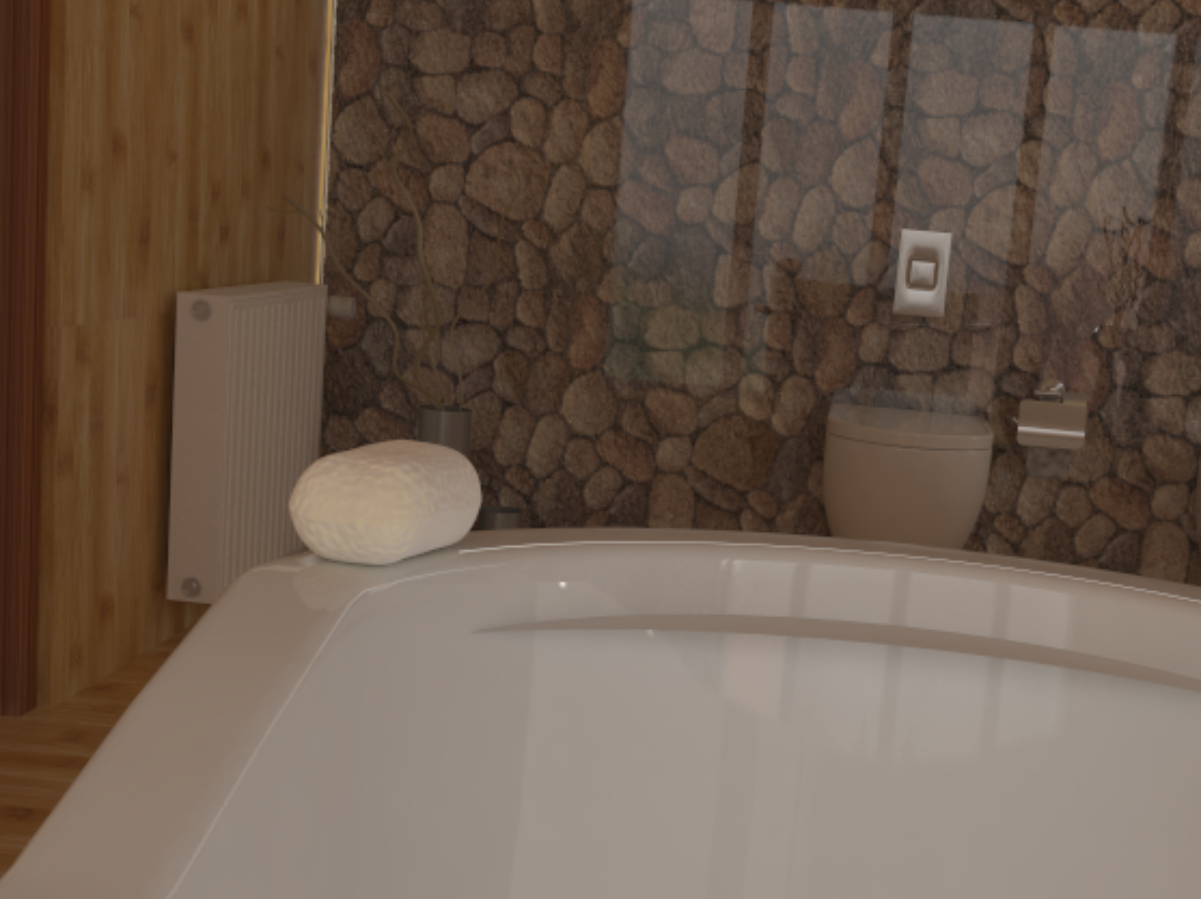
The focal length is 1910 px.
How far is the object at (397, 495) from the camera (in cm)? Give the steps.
Edges: (292, 524), (479, 479)
Real span ≈ 13.3 cm
Apparent span = sqrt((479 - 292)^2 + (524 - 479)^2) = 192 px
Depth = focal length * real span / apparent span = 1910 * 13.3 / 192 = 132.3 cm
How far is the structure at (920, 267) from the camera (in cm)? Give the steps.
Edges: (926, 230), (918, 316)
Real span ≈ 20.3 cm
Apparent span = sqrt((926 - 918)^2 + (316 - 230)^2) = 86 px
Depth = focal length * real span / apparent span = 1910 * 20.3 / 86 = 450.8 cm
